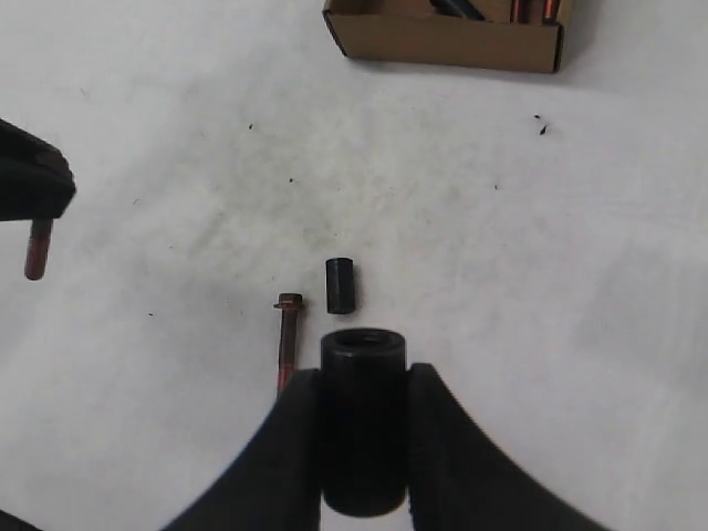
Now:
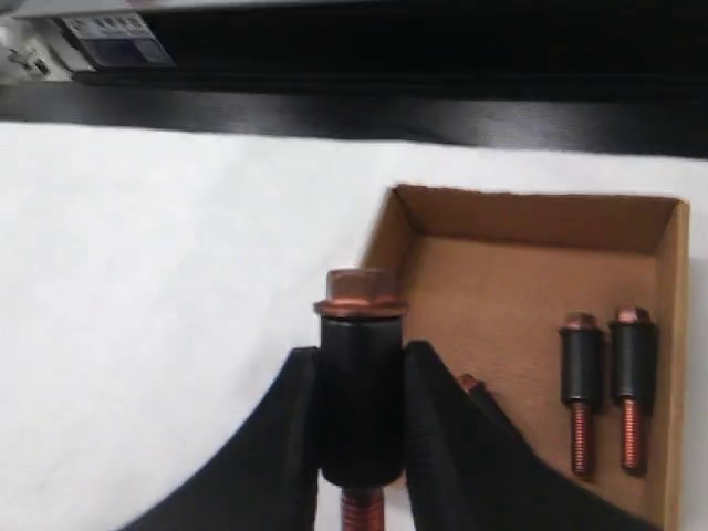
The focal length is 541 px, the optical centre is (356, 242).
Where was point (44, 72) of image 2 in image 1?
out of view
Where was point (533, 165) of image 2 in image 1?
out of view
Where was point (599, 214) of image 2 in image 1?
out of view
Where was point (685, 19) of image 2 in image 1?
out of view
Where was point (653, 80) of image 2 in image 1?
out of view
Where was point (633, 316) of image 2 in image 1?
out of view
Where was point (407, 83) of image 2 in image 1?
out of view
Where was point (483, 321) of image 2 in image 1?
out of view
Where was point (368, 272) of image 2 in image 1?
moved
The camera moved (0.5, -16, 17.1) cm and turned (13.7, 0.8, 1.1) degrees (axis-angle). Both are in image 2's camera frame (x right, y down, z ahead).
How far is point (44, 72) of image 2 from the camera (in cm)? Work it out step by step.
Same point in image 1: out of view, so can't triangulate
Depth by eye: about 52.9 cm
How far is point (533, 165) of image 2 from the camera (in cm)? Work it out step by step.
Same point in image 1: out of view, so can't triangulate
Depth by eye: about 32.0 cm
